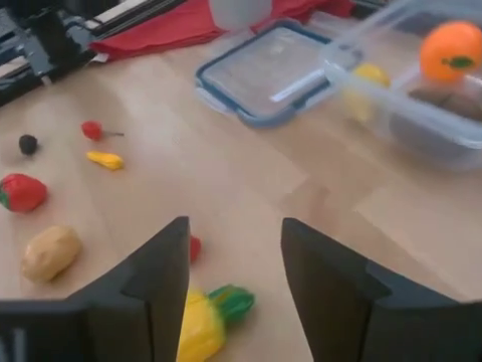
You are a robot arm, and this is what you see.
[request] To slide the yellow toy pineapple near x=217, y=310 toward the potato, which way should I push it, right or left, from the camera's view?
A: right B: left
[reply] B
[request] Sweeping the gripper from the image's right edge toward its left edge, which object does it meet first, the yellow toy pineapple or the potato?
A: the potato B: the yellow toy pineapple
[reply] B
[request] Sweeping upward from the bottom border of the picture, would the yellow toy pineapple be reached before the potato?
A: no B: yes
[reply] B
